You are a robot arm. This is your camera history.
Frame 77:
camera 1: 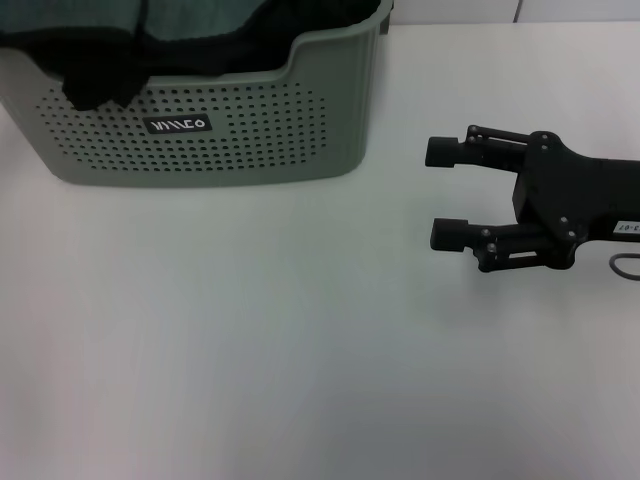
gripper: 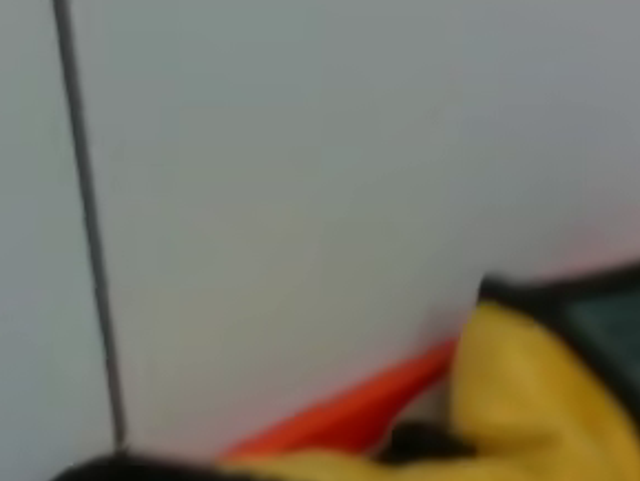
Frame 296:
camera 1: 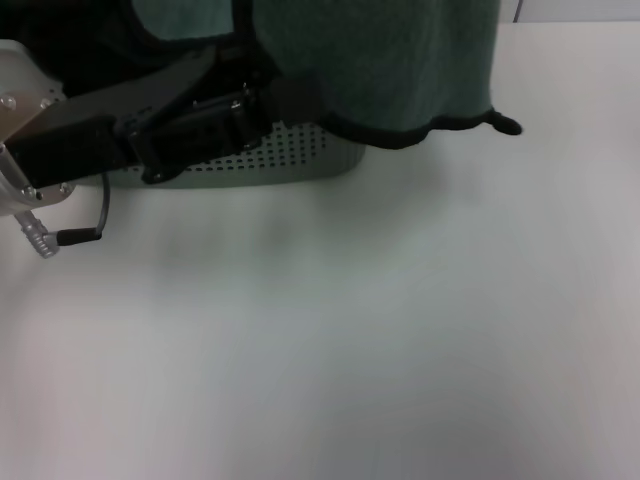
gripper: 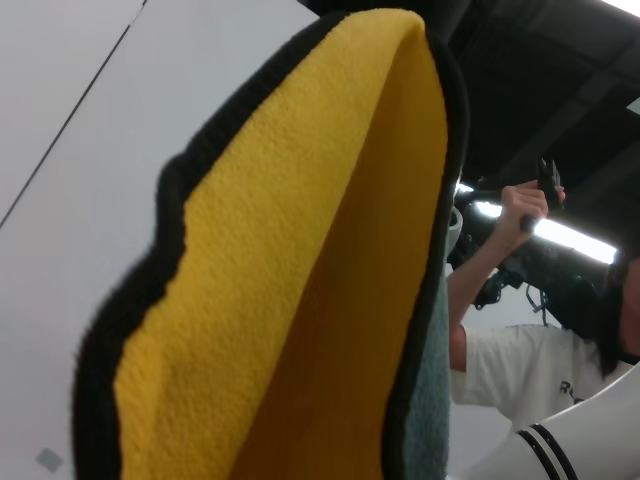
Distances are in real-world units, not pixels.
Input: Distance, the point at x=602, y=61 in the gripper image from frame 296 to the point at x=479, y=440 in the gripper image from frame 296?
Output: 2.594 m
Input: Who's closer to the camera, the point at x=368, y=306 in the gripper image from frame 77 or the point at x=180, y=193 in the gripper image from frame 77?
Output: The point at x=180, y=193 in the gripper image from frame 77
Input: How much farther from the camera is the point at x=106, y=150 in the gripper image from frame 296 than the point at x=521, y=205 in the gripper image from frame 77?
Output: 0.349 m
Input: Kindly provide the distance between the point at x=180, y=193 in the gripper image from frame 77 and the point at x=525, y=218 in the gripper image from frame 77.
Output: 0.141 m
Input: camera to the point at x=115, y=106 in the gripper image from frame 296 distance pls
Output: 0.813 m
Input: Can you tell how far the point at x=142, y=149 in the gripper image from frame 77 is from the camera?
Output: 0.331 m
